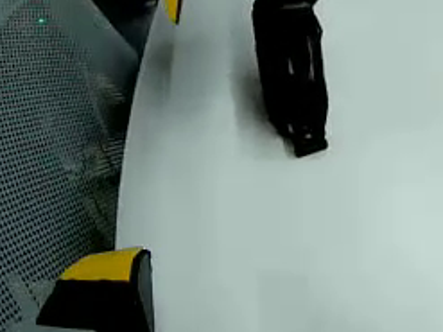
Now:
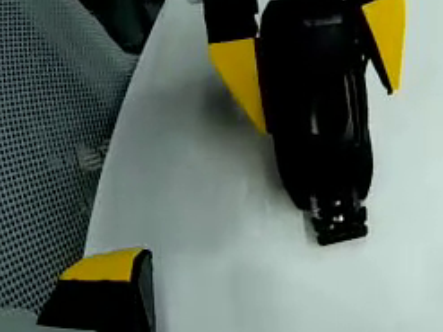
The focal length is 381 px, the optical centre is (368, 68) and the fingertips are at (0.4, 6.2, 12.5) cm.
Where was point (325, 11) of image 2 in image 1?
[296, 0]
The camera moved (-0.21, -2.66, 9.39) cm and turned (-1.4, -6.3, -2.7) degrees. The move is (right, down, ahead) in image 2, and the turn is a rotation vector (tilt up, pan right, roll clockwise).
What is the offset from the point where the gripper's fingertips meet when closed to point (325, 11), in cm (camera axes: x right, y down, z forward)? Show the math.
Match in image 1: (296, 0)
Lens distortion: too large to triangulate
Estimated depth ≈ 15.4 cm
Right of the camera = (x − centre x) × depth ÷ focal length = (325 − 368) × 15.4 ÷ 381 = -1.7 cm
Down from the camera = (y − centre y) × depth ÷ focal length = (11 − 68) × 15.4 ÷ 381 = -2.3 cm
From the fingertips = (right, down, depth) − fingertips = (-1.7, -2.3, 15.4) − (0.4, 6.2, 12.5) = (-2.1, -8.5, 2.9) cm
Between the fingers? no
